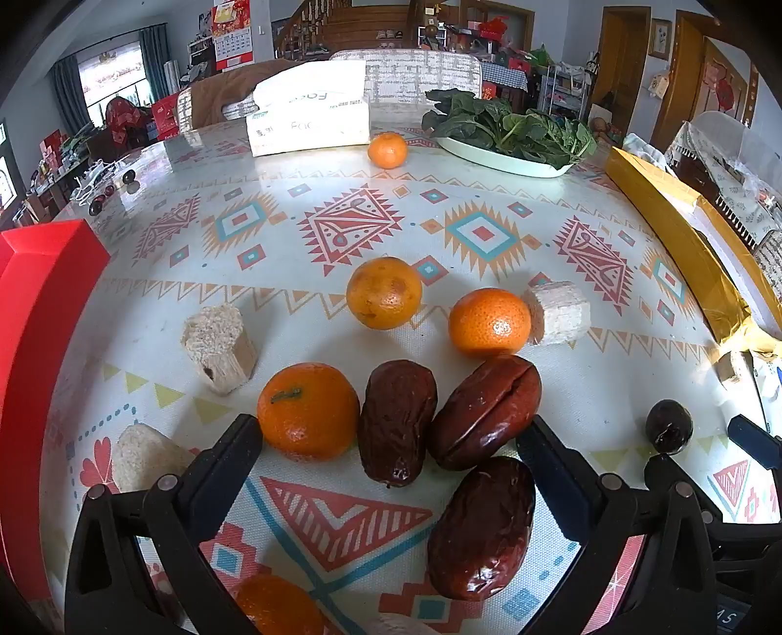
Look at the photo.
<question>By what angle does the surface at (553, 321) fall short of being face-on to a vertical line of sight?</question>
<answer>52°.</answer>
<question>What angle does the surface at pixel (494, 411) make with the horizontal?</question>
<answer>18°.</answer>
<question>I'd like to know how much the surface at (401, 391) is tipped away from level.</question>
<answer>3°.</answer>
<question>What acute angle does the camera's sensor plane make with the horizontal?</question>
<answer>38°.</answer>
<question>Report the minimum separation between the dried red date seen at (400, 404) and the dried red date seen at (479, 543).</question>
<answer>0.5 inches.</answer>
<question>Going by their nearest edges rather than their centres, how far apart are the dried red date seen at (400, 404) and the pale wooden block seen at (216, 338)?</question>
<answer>2.2 inches.</answer>
